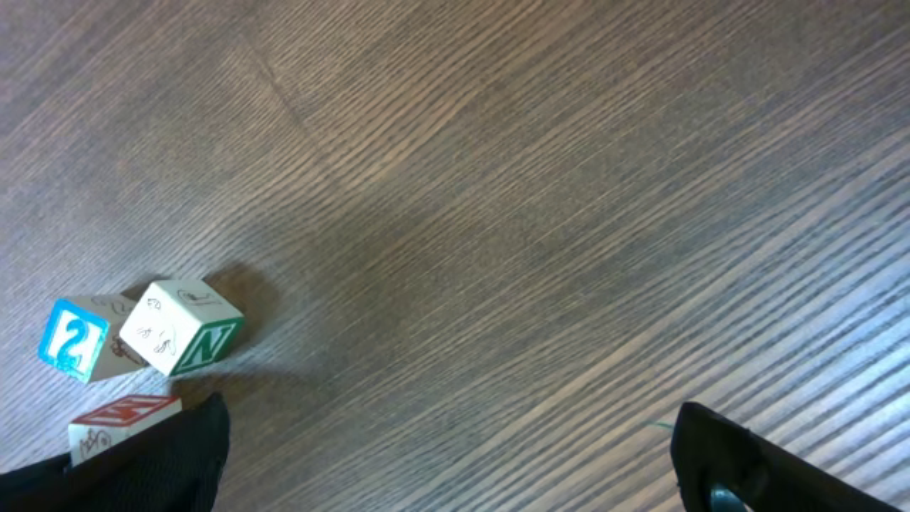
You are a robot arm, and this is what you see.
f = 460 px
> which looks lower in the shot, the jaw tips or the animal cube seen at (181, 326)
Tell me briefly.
The jaw tips are lower in the shot.
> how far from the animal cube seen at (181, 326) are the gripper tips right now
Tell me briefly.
Close to 146 mm.
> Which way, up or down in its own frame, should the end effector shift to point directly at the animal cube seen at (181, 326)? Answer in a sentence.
Move the gripper down.
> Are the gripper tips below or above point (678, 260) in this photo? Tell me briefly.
In the photo, the gripper tips are below point (678, 260).
